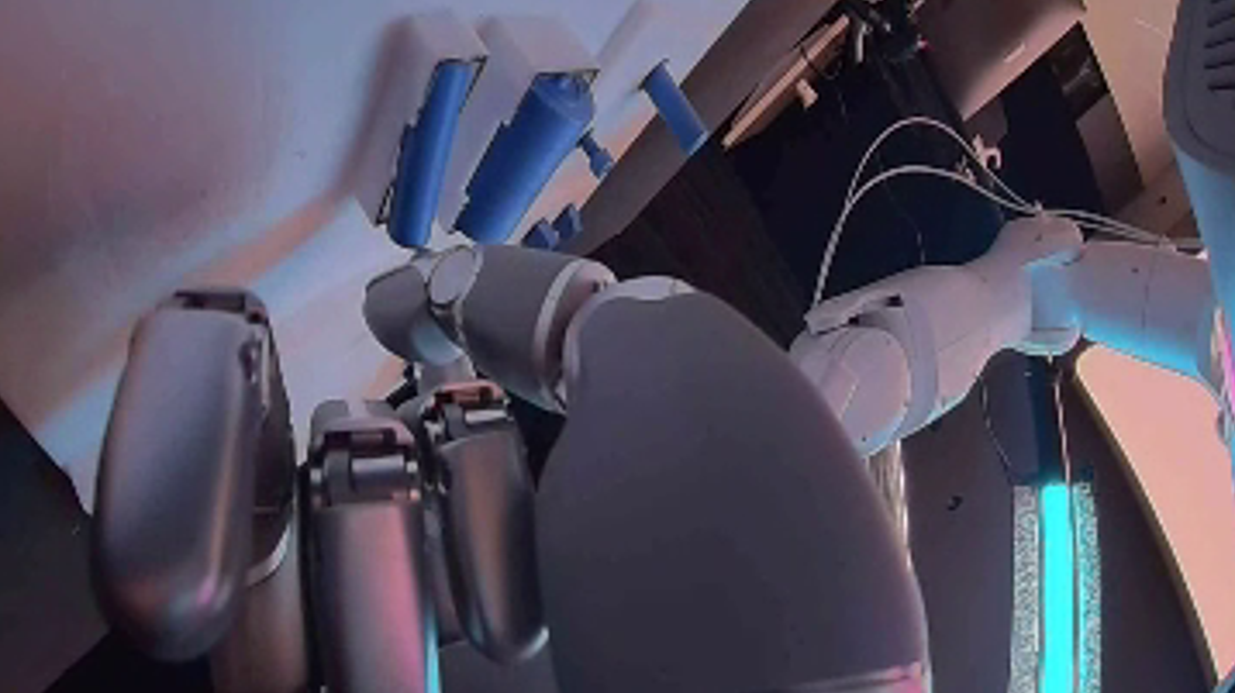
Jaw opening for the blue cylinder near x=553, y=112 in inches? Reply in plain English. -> The blue cylinder near x=553, y=112: about 0.8 inches.
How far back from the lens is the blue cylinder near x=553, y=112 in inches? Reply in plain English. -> Close to 5.1 inches.
